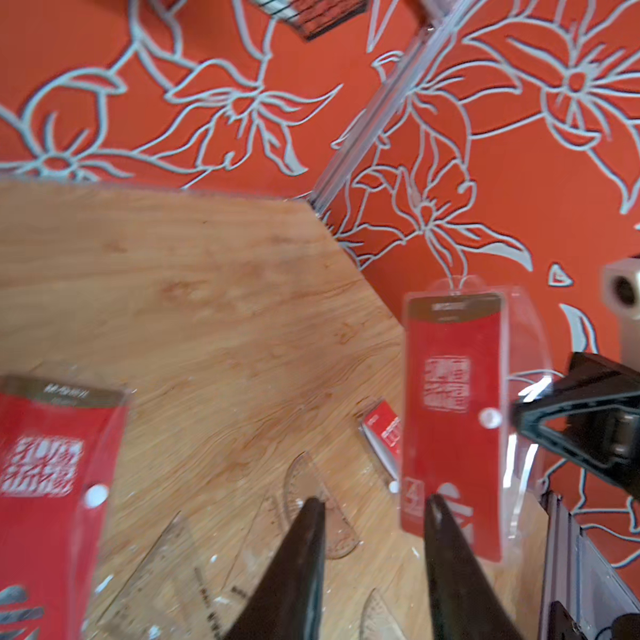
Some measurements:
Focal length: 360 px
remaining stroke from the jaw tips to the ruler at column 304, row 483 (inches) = 7.3
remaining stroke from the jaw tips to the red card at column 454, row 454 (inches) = 4.5
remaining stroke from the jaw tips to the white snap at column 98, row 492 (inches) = 4.1
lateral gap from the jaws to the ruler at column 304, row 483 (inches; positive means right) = -2.7
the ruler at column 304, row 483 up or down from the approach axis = down
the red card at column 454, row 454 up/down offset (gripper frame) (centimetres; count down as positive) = 10.4
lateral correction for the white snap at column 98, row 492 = left
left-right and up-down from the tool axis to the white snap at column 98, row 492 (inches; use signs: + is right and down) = [-7.4, 5.0]
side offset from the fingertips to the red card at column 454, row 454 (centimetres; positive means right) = 5.5
